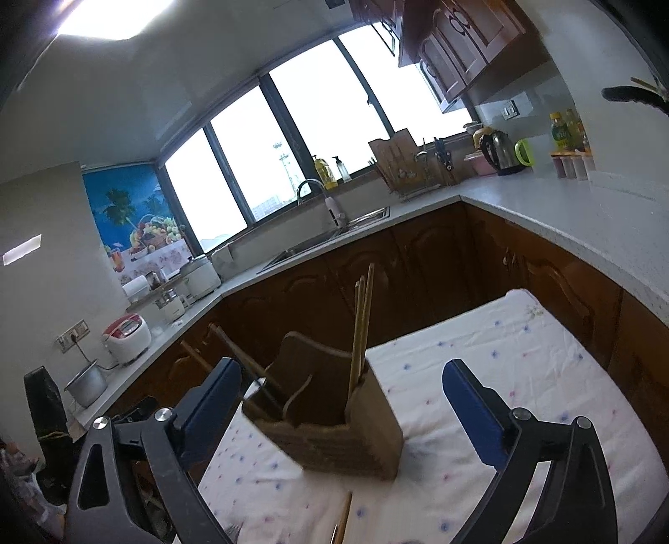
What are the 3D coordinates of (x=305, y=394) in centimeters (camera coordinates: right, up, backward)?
(-3.6, -11.4, -25.5)

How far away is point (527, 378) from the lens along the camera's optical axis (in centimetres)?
25.6

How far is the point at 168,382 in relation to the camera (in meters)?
0.95

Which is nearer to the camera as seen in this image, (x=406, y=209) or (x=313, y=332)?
(x=406, y=209)

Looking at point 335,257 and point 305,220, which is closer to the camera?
point 335,257

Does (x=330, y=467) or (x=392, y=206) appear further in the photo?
(x=392, y=206)

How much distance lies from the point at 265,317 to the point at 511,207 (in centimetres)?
134.4

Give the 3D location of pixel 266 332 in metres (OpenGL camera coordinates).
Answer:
(-0.447, -0.278, -1.525)

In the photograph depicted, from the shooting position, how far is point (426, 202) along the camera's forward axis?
1.14 meters

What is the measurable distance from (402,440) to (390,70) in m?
2.10

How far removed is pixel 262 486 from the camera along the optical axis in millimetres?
282

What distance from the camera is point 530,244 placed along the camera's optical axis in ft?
1.61

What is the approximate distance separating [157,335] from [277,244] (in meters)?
1.08

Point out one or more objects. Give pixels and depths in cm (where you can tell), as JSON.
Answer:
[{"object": "sink", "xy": [334, 234]}, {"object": "kettle", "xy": [501, 155], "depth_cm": 96.3}]

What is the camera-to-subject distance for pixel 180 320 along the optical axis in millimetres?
1250

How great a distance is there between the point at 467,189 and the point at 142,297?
207.0 cm

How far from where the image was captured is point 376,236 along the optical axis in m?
1.17

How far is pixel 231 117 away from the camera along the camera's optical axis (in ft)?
5.56
